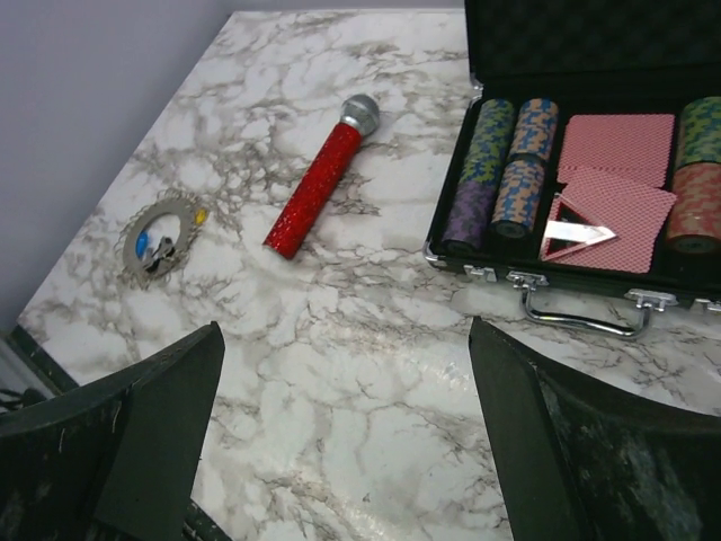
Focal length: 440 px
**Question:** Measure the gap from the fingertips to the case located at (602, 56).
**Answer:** 0.438m

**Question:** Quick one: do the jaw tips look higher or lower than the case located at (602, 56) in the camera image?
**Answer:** lower

